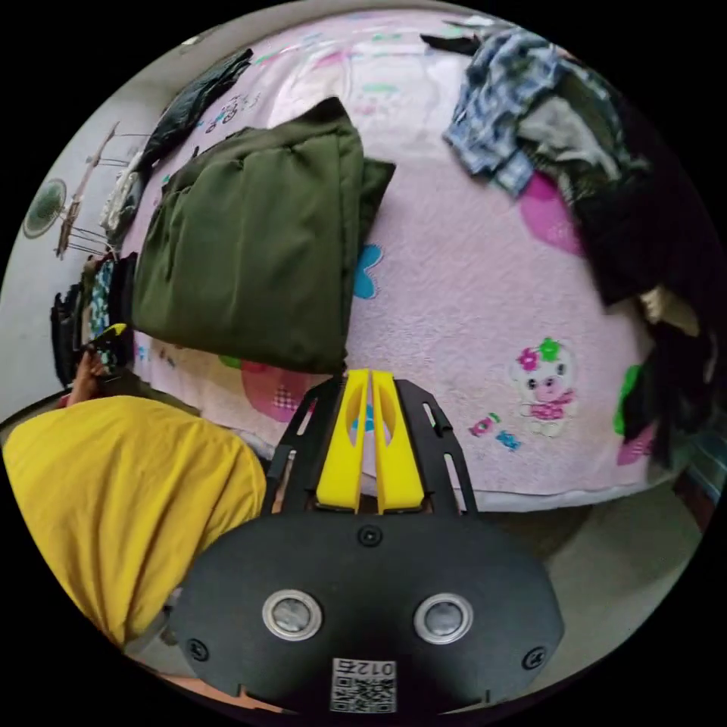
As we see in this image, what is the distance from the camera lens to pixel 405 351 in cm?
22.8

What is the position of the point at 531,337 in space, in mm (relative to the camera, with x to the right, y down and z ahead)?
(184, -37, 192)

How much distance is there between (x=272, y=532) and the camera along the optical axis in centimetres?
4.2

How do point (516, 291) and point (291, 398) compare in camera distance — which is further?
point (291, 398)

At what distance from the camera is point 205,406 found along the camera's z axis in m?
0.331

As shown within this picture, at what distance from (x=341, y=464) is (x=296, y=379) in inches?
8.43

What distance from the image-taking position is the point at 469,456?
0.234 meters

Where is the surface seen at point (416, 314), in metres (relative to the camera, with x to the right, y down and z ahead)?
(0.054, -0.060, 0.219)

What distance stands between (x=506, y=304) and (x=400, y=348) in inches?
5.06

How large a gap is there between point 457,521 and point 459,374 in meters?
0.193

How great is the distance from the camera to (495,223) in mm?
174

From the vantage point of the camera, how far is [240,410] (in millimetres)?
305

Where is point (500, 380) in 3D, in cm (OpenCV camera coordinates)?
(15.0, 1.1, 21.0)

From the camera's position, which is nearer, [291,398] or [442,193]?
[442,193]

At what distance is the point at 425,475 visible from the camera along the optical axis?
6.5 centimetres

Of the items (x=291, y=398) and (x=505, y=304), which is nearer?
(x=505, y=304)

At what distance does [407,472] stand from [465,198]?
0.269 m

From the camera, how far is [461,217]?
0.598 feet

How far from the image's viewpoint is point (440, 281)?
0.205m

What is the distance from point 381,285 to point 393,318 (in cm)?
3.9

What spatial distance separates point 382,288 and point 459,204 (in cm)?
13.4
